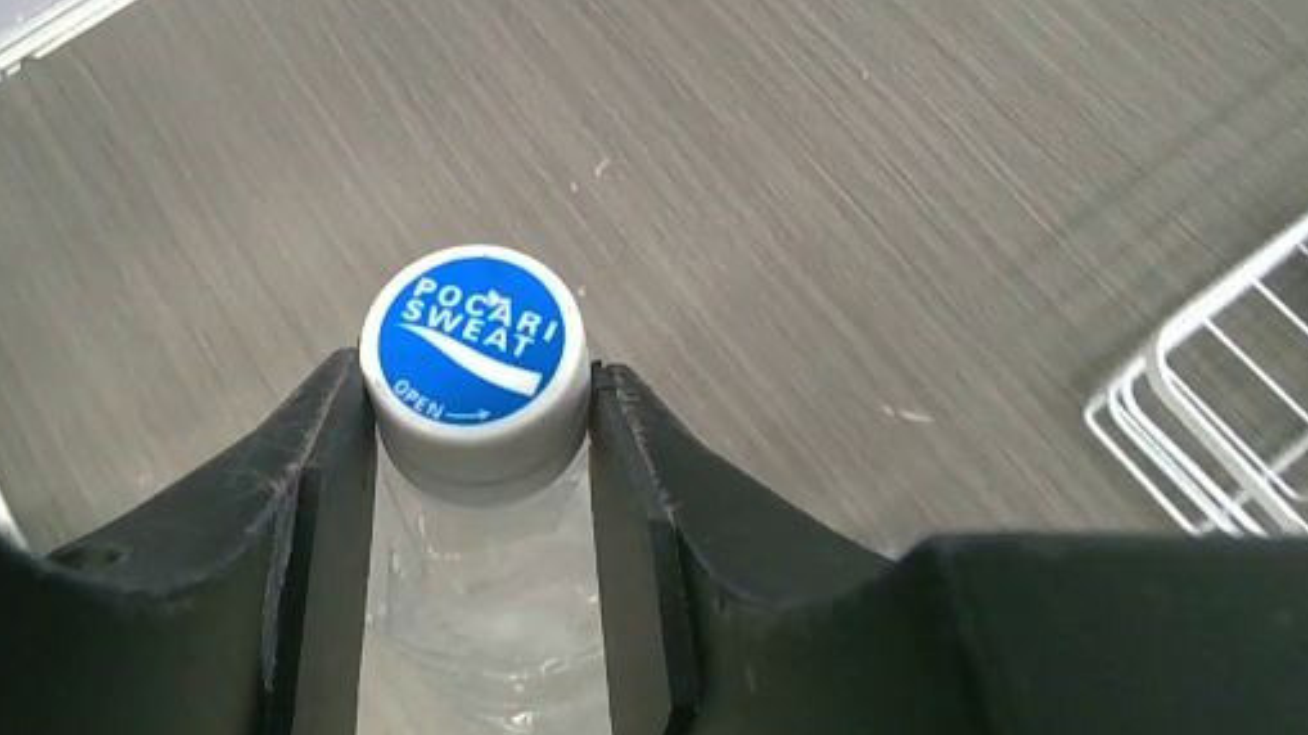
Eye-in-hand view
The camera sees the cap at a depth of 5in.
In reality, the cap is 1in wide.
